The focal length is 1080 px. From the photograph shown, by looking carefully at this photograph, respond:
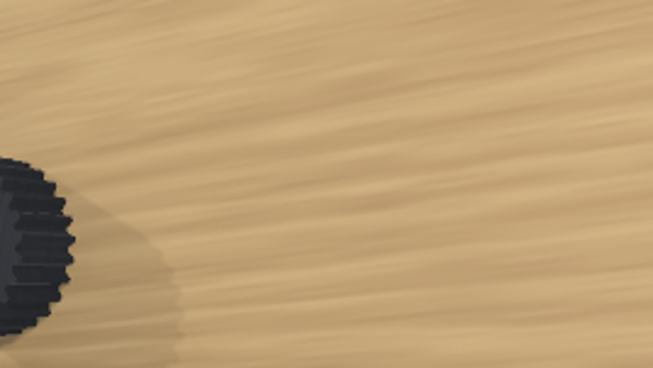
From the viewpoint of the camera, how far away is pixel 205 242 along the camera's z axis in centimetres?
23.0

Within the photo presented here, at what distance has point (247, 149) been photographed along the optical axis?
227 mm

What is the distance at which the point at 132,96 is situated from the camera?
241 millimetres

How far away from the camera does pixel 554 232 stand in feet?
0.646

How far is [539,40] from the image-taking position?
0.201 metres

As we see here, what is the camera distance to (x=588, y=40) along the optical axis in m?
0.197

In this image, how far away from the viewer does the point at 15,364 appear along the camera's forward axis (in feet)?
0.820

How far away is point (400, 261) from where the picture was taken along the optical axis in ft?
0.689
